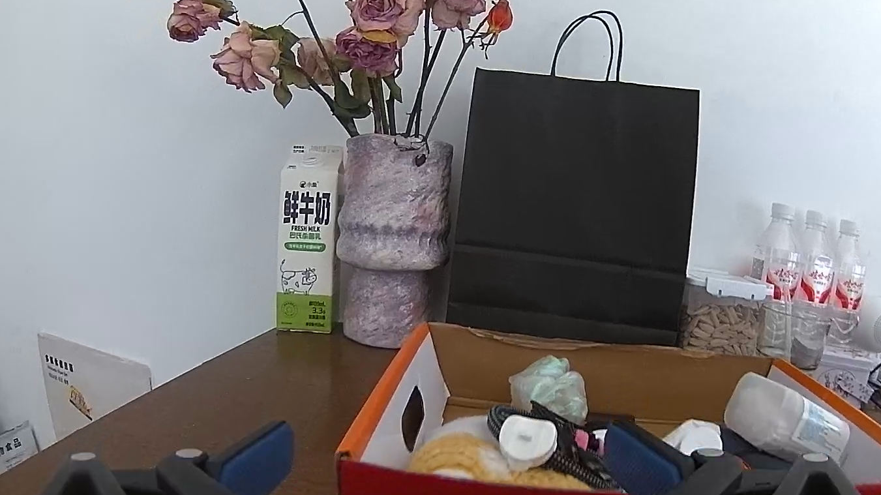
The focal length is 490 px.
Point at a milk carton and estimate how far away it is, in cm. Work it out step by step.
Location: (310, 177)
Endpoints: (303, 330), (312, 146)
Apparent size = √((312 − 303)² + (330 − 146)²) = 184 px
Physical size ≈ 23.2 cm
Depth = focal length × physical size ÷ apparent size = 490 × 23.2 ÷ 184 = 61.8 cm
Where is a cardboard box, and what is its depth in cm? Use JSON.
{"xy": [459, 368], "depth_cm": 41.2}
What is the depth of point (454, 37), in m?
0.581
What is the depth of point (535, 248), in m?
0.514
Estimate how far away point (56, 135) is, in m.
0.750
